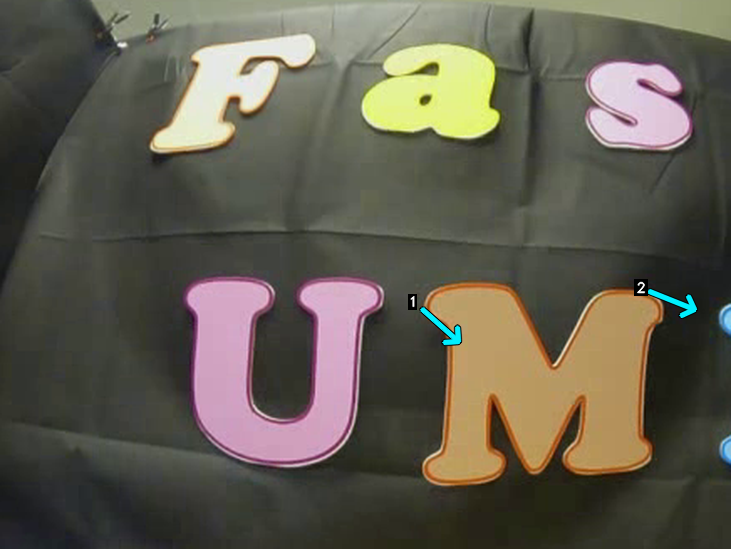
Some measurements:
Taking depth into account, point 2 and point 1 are 0.346 m apart.
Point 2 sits 0.643 m from the camera.
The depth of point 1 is 0.691 m.
